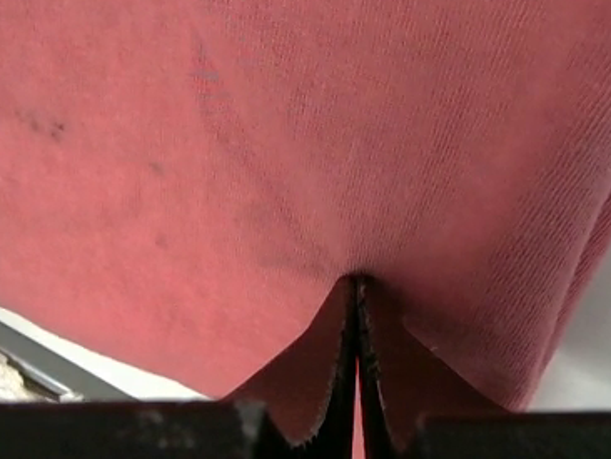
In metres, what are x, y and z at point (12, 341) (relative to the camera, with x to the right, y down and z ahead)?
(-0.121, 0.046, 0.285)

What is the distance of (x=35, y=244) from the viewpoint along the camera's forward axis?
18.8cm

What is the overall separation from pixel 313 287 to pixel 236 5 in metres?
0.06

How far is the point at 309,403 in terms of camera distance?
3.22 inches

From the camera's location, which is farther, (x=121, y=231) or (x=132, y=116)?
(x=121, y=231)

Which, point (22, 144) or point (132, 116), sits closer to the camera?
point (132, 116)

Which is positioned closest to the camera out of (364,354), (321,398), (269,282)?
(321,398)

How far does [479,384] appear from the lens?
0.459ft

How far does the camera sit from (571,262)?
0.11 meters

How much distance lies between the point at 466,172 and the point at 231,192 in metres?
0.05

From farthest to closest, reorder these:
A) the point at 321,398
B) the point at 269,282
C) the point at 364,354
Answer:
the point at 269,282 → the point at 364,354 → the point at 321,398

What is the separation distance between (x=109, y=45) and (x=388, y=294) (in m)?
0.07

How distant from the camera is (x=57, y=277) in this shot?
0.19m

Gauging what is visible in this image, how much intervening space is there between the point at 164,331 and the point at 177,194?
0.05 metres

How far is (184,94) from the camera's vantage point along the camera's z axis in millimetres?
129

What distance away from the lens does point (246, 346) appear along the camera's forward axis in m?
0.17

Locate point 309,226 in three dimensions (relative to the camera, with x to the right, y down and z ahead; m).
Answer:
(0.001, -0.001, 0.135)

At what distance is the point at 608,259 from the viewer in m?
0.11

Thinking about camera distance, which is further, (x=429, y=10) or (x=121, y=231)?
(x=121, y=231)

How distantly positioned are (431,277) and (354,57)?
46mm

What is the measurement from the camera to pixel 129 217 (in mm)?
162

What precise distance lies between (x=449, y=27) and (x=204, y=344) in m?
0.12

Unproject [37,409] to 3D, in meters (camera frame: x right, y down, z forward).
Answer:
(-0.014, 0.010, 0.037)
